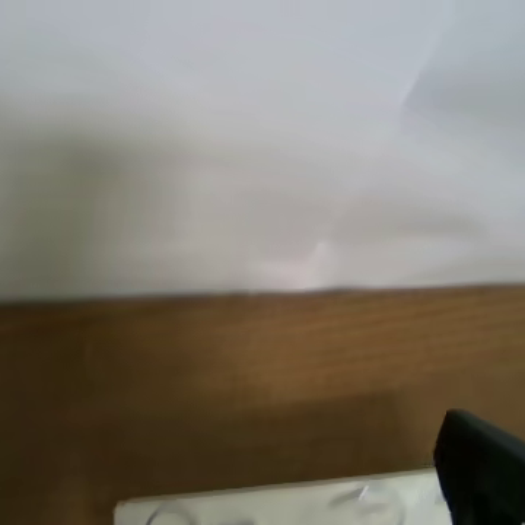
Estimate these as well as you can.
The white perforated plastic rack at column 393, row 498 lies ahead of the gripper tips, along the gripper axis, by 5.8 centimetres.
For a straight-on approach to the white perforated plastic rack, shift the end effector 7.4 centimetres to the right and 9.3 centimetres down.
